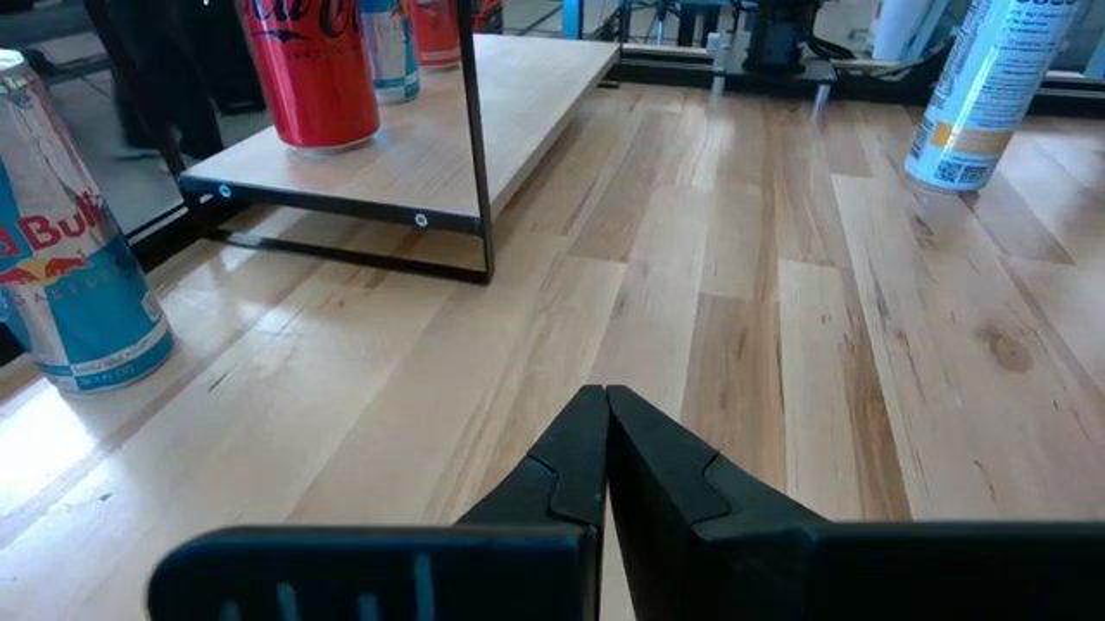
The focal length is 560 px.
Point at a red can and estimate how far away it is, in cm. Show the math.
Position in the image: (304, 31)
Edge pixels: (261, 80), (364, 60)
Size in pixels = sqrt((364 - 261)^2 + (80 - 60)^2) = 105 px
True size ≈ 6.2 cm
Distance = focal length * true size / size in pixels = 560 * 6.2 / 105 = 33.1 cm
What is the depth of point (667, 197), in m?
0.41
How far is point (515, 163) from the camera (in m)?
0.35
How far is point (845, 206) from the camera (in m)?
0.40
